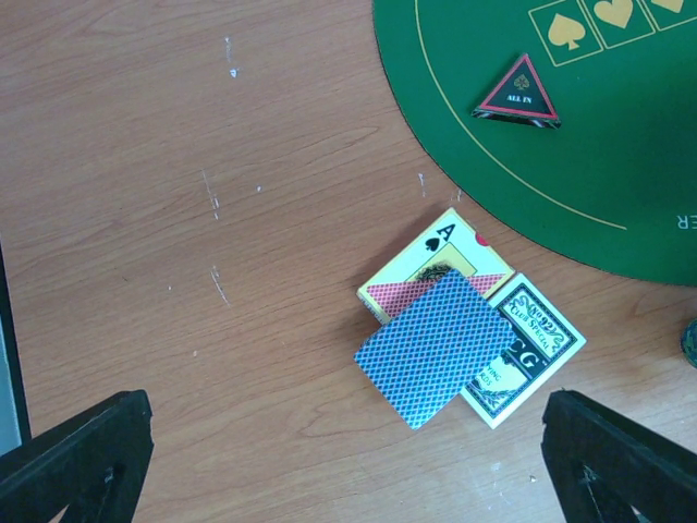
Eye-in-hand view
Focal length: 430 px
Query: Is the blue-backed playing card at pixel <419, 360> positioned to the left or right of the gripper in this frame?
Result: I'd say right.
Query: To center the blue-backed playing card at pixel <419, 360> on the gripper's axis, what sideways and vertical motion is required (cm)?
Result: Shift 4.7 centimeters right and 10.1 centimeters down.
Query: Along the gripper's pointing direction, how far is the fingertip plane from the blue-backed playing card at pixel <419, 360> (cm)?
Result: That'd be 15.2 centimeters.
